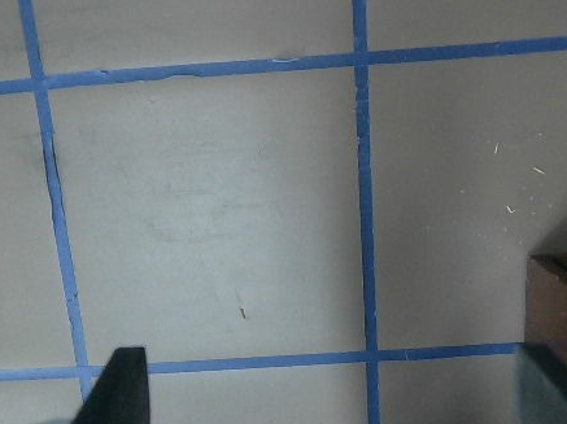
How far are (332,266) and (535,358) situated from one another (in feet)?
1.115

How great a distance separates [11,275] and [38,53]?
0.567 feet

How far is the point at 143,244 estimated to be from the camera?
465mm

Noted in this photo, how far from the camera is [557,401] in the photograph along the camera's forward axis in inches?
4.56

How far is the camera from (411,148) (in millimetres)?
450

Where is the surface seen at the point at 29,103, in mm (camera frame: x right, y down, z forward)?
(-191, -82, 449)

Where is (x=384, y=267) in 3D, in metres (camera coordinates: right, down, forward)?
(0.079, 0.043, 0.468)

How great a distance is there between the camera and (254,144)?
1.478 feet

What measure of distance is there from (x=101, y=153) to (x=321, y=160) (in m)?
0.166

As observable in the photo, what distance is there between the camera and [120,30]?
43.8 centimetres

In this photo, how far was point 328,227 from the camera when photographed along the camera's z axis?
0.462 m

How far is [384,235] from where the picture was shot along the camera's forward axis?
0.463 meters

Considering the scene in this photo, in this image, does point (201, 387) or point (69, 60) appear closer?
point (69, 60)

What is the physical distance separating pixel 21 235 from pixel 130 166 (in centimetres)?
10.3

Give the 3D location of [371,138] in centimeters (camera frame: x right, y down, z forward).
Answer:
(6.6, -5.5, 44.9)

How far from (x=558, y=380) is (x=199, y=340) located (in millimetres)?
387

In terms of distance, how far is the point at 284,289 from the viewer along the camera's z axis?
1.548ft

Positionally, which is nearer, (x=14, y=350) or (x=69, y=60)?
(x=69, y=60)

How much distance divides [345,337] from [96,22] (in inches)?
12.04

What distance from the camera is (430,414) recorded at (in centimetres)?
49.1

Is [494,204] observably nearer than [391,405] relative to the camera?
Yes
